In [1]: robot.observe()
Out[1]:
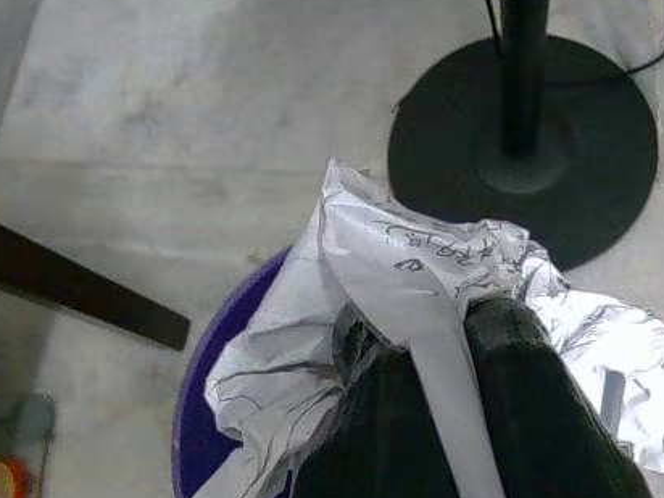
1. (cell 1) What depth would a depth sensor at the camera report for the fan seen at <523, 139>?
65 centimetres
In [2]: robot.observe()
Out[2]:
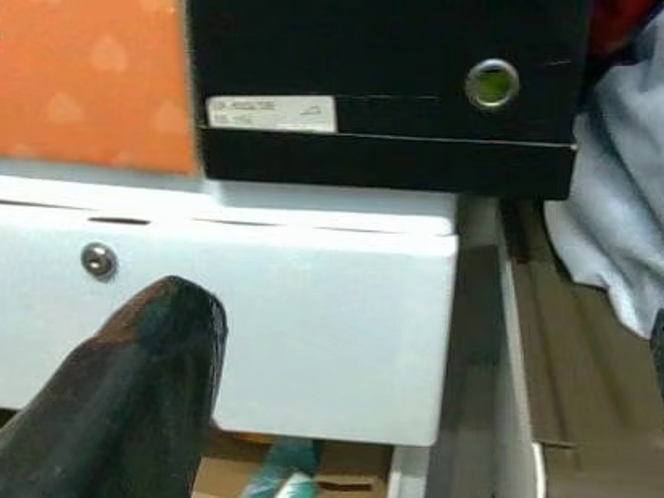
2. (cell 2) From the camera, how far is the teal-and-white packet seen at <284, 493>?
54 centimetres
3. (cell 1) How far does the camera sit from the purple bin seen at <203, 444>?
42 centimetres
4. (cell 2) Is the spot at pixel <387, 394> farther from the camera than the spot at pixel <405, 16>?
Yes
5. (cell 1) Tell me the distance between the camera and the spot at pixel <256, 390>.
10 centimetres
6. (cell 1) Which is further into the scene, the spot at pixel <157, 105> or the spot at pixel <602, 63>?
The spot at pixel <157, 105>
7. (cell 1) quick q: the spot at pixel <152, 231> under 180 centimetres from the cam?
Yes
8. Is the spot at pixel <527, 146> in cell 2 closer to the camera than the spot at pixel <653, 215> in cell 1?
Yes
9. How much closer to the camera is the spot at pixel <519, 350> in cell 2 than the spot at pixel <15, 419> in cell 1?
44 centimetres
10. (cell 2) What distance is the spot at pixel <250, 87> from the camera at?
36 centimetres
